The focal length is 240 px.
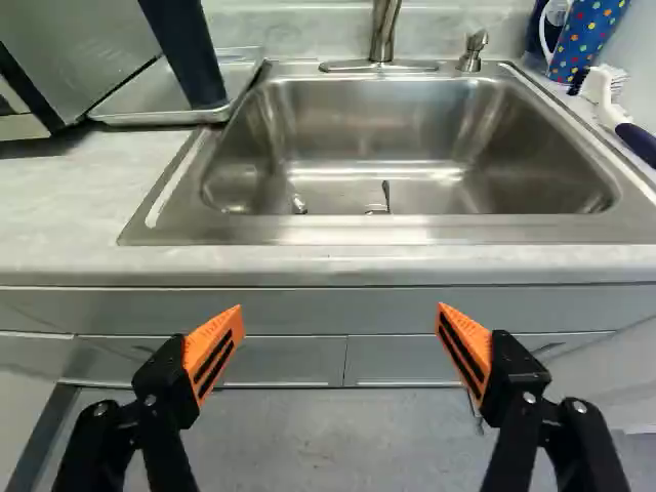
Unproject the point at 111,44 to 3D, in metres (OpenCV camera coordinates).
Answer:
(-0.361, -0.340, 0.376)

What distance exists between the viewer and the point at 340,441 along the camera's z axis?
803 millimetres

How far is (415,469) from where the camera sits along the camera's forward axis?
764 millimetres

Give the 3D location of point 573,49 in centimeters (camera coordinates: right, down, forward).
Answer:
(44.3, -38.5, 43.2)

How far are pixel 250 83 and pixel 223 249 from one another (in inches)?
16.33

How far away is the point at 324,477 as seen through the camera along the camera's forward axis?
0.750 m

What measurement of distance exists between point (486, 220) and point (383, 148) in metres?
0.408

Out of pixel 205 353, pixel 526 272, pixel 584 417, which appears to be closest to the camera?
pixel 584 417

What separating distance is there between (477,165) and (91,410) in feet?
2.305

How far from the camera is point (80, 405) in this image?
2.782ft

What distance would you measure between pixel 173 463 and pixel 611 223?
0.408m

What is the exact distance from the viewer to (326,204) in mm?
567

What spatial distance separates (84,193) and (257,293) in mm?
264

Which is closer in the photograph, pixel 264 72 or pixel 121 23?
pixel 121 23

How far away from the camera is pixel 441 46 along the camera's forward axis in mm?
550

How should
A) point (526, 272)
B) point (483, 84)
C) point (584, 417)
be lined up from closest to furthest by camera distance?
1. point (584, 417)
2. point (526, 272)
3. point (483, 84)

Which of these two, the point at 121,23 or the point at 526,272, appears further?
the point at 121,23

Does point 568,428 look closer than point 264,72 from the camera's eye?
Yes

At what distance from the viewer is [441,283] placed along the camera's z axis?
25.2 centimetres

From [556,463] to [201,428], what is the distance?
1.033 metres

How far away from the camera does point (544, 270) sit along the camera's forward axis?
24.0cm

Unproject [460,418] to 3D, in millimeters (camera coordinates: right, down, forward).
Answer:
(431, 564, 841)

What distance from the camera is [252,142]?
456 millimetres
